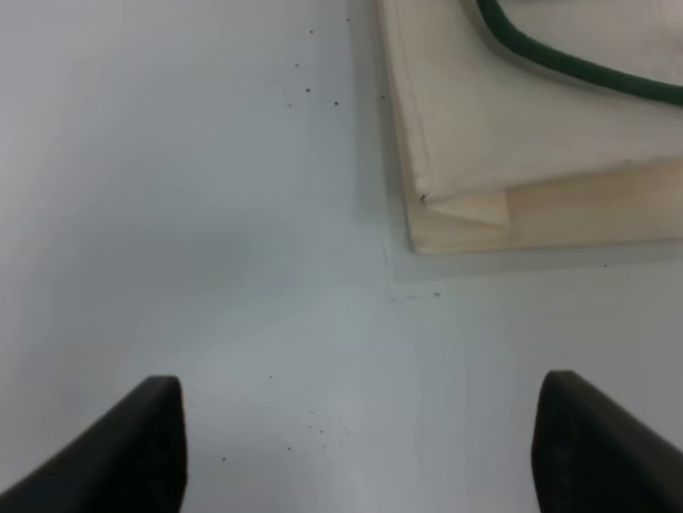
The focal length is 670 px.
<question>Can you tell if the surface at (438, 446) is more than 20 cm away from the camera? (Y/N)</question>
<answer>Y</answer>
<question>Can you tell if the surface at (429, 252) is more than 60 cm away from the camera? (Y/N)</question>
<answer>N</answer>
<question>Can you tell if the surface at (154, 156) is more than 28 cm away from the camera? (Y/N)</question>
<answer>Y</answer>
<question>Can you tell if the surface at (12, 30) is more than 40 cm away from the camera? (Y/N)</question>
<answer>Y</answer>
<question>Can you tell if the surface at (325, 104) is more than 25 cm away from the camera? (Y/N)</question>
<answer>Y</answer>
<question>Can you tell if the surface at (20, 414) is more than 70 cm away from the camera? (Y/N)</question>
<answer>N</answer>
